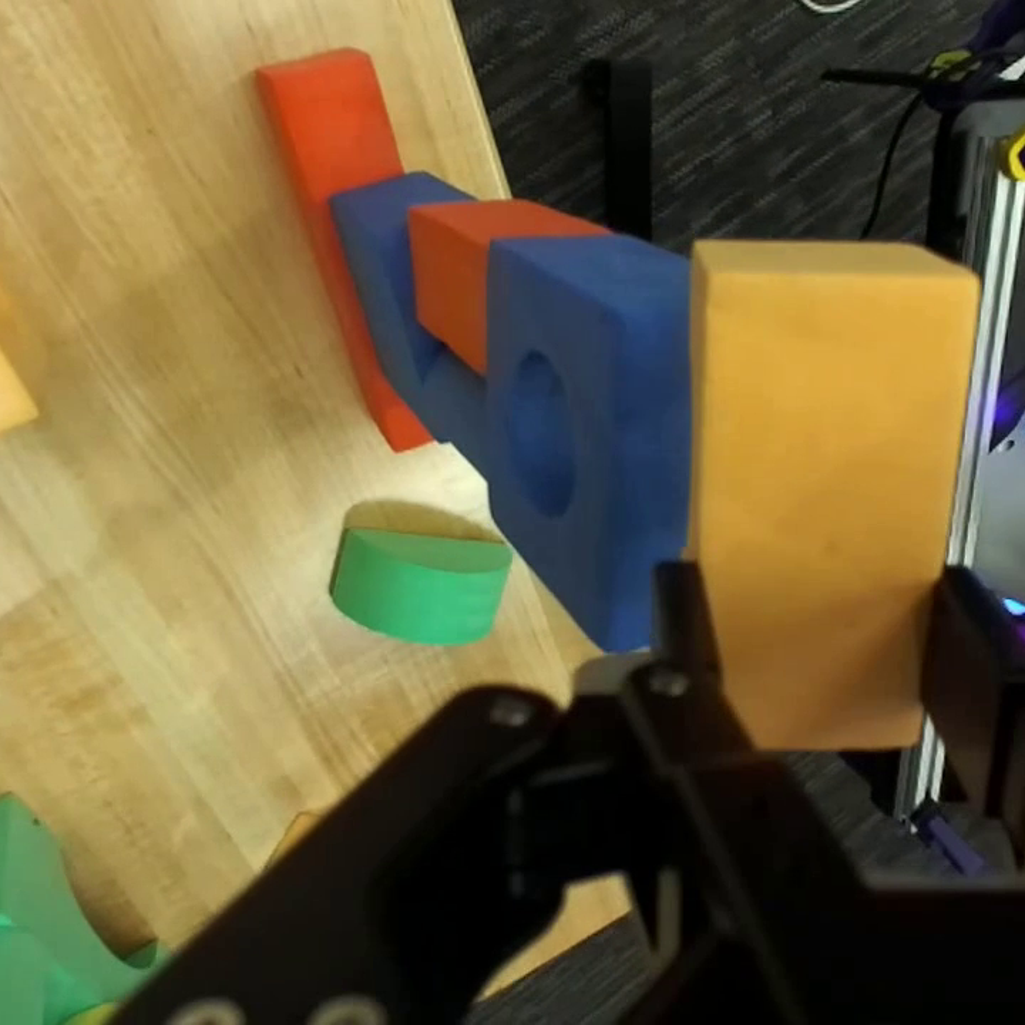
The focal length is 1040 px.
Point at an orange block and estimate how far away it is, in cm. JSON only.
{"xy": [459, 229], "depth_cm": 27.7}
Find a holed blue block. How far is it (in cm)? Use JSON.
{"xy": [433, 379], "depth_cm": 33.3}
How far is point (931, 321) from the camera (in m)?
0.152
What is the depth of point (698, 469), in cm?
16.1
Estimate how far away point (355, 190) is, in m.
0.376
